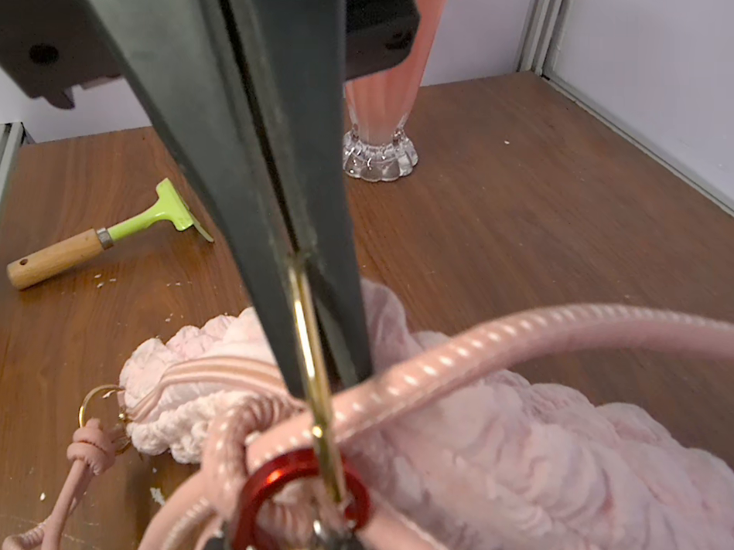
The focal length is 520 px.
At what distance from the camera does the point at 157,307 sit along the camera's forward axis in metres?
0.418

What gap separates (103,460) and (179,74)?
0.923 feet

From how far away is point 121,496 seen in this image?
30.2 centimetres

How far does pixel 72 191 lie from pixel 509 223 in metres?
0.469

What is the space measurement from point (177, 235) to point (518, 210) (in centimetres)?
35.3

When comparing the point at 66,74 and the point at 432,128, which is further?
the point at 432,128

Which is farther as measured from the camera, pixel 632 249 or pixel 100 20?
pixel 632 249

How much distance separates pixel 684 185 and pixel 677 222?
0.068 meters

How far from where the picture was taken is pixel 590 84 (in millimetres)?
741

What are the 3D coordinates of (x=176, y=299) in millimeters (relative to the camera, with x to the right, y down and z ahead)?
(-165, 20, 427)

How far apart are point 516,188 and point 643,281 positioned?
0.498ft

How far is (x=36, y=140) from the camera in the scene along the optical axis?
0.622 meters

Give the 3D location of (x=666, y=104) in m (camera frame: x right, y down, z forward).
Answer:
(0.318, -0.178, 0.656)

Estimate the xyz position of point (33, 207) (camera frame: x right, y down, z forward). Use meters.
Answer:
(-0.357, -0.067, 0.493)

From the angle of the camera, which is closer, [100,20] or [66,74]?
[100,20]

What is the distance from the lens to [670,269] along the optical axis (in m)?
0.544

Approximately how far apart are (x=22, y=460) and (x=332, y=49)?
342 millimetres

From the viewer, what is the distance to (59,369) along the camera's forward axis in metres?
0.358

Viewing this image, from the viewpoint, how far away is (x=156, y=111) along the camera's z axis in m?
0.089

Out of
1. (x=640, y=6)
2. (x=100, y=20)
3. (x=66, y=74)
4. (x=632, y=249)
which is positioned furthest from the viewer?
(x=640, y=6)

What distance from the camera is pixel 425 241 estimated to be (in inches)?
21.02

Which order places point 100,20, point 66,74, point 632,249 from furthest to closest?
point 632,249 → point 66,74 → point 100,20

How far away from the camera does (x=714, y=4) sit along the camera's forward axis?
58.7 cm
